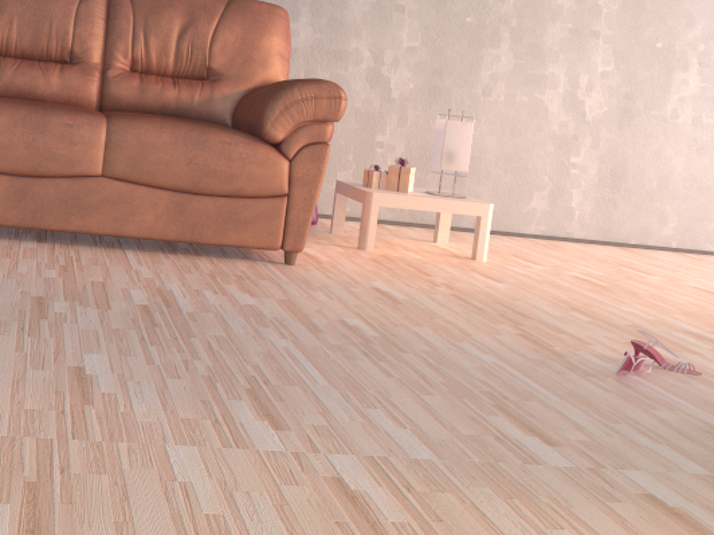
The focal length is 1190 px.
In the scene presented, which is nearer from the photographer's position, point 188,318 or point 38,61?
point 188,318

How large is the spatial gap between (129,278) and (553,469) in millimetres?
1723

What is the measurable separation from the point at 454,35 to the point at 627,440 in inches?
153

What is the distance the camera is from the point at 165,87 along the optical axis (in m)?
4.50

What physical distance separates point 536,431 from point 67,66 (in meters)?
2.77

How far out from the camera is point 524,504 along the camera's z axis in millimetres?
1891

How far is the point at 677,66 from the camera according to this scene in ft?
20.6

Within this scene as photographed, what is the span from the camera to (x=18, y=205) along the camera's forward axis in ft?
12.6

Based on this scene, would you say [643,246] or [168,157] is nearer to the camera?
[168,157]

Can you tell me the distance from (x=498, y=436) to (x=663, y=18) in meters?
4.48

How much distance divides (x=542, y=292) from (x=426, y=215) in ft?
6.15

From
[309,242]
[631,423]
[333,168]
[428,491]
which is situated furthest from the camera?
[333,168]

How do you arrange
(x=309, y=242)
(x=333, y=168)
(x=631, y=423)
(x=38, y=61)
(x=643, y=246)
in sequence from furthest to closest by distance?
(x=643, y=246) → (x=333, y=168) → (x=309, y=242) → (x=38, y=61) → (x=631, y=423)

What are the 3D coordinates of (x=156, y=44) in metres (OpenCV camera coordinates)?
(-0.78, -0.87, 4.57)

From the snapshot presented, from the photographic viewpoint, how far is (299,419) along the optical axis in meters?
2.20

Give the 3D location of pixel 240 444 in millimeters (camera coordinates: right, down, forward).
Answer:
(-194, 293, 1998)

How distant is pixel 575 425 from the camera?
2.43 metres

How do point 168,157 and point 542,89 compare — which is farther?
point 542,89

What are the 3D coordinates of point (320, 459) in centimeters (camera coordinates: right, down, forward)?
(-6, 31, 198)

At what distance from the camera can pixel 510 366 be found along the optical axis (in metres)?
2.92

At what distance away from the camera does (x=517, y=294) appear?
414 cm

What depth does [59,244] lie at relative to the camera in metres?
3.95

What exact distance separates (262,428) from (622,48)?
181 inches
